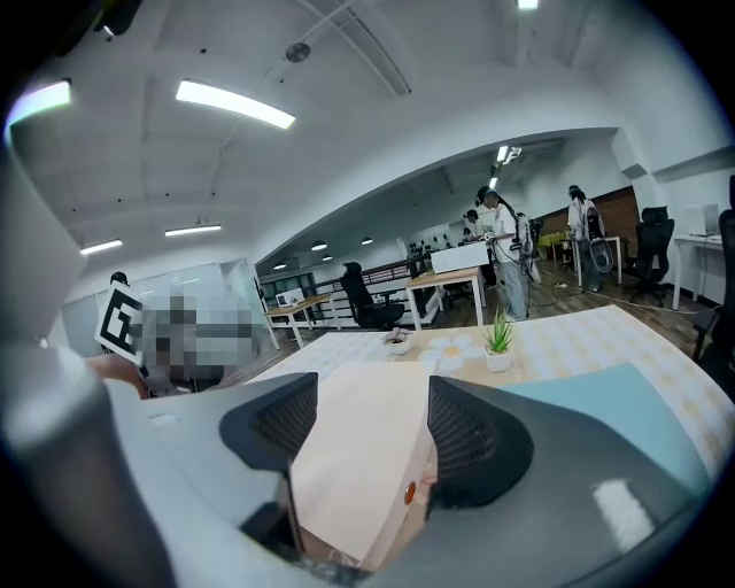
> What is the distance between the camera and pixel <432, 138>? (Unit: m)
Around 1.67 meters.
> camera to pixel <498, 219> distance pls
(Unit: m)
Around 1.57 meters.
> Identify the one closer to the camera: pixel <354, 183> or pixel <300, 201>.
Pixel <354, 183>.
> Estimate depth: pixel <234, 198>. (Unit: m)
Around 3.16 meters.
